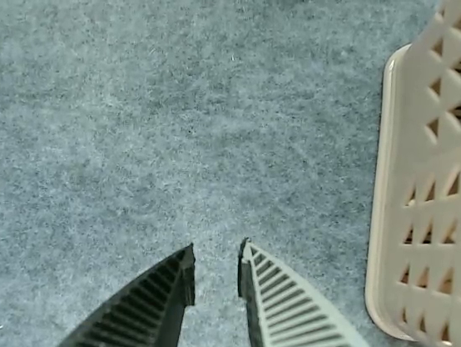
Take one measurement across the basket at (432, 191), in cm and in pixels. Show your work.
True span ~ 12.0 cm
Edge pixels: (423, 32), (423, 341)
Span in pixels = 341 - 32 = 309 px
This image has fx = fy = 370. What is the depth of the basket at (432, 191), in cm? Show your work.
Depth = focal length * true span / span in pixels = 370 * 12.0 / 309 = 14.4 cm
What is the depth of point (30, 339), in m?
0.187
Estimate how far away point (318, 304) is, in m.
0.093
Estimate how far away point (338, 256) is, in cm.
18.1
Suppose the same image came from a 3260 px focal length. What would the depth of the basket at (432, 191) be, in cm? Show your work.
Depth = focal length * true span / span in pixels = 3260 * 12.0 / 309 = 126.6 cm
